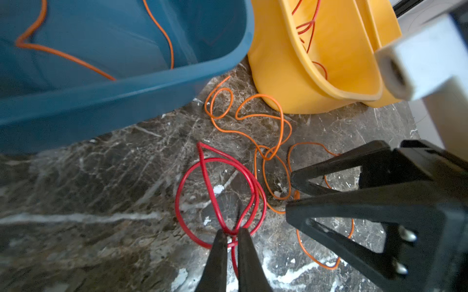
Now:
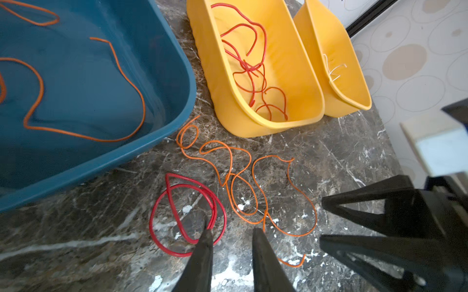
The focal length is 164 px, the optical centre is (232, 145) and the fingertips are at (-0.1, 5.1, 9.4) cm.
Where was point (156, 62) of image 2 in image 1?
out of view
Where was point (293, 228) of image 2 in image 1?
[331, 225]
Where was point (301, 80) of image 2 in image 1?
[353, 47]
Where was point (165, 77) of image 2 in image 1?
[204, 15]
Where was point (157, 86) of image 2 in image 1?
[189, 32]
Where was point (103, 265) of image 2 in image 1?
[116, 249]
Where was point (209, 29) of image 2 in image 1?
out of view
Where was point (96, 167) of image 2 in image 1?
[113, 95]
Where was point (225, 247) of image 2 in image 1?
[260, 240]
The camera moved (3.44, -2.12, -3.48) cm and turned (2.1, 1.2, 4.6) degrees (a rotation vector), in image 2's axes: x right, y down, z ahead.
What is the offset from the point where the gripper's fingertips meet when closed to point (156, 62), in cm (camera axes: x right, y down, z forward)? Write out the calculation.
Same point in image 1: out of view, so can't triangulate
Estimated depth ≈ 15.8 cm
Right of the camera ≈ -7.3 cm
Down from the camera ≈ -7.5 cm
From the fingertips = (right, down, depth) - fingertips = (-7.3, -7.5, 15.8) - (-0.1, 5.1, 9.4) = (-7.2, -12.6, 6.4) cm
Between the fingers? no
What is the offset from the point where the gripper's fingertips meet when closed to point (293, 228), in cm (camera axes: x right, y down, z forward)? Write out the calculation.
Same point in image 1: (331, 225)
Lens distortion: small
With the camera's turn undone = (331, 225) rotated by (-2.1, -1.2, -4.6) degrees = (334, 223)
Shift in x = 334 - 293 = 41 px
Pixels from centre = 334 - 232 = 102 px
Depth = (focal length * move right - pixels from centre * move ahead) / shift = (164 * 3.44 - 102 * (-3.48)) / 41 = (564.16 - (-354.96)) / 41 = 919.12 / 41 = 22.4 cm
Right of the camera ≈ 8.4 cm
Down from the camera ≈ 10.6 cm
From the fingertips = (right, down, depth) - fingertips = (8.4, 10.6, 22.4) - (-0.1, 5.1, 9.4) = (8.5, 5.5, 13.0) cm
Between the fingers? no
